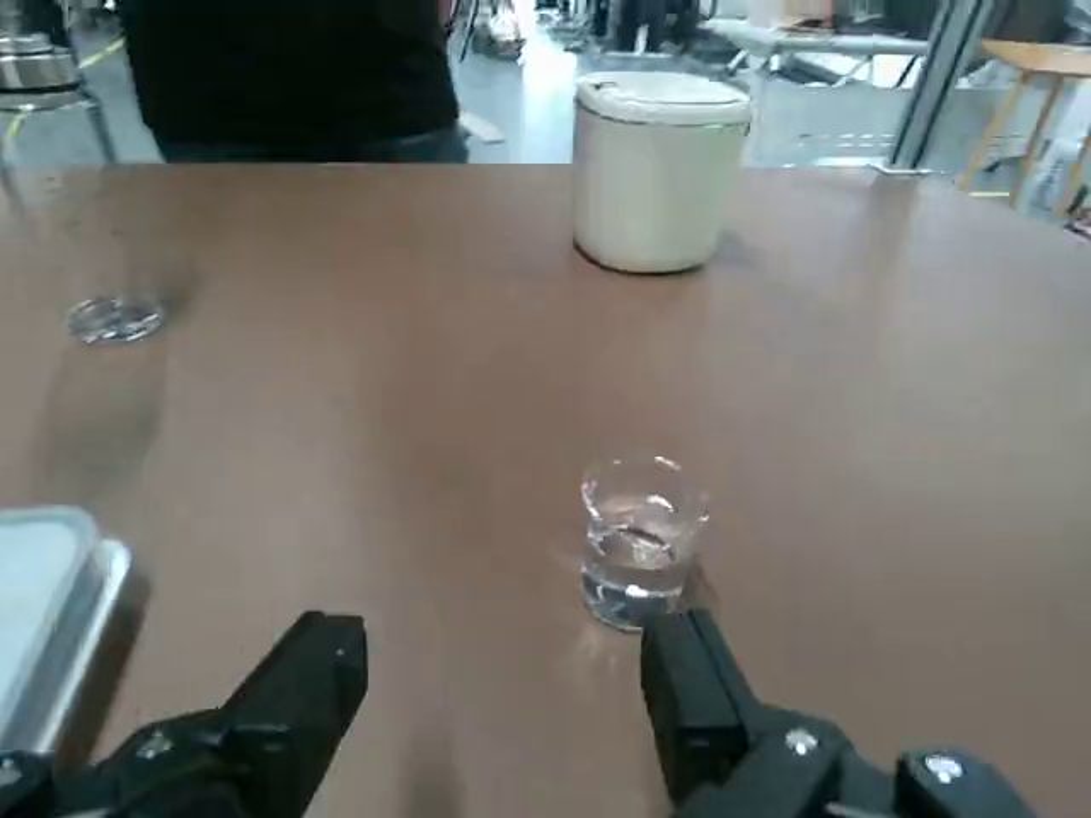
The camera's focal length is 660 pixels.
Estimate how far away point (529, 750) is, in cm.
23.3
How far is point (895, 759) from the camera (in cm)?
23.7
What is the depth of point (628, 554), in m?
0.267
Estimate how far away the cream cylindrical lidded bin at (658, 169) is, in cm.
53.2
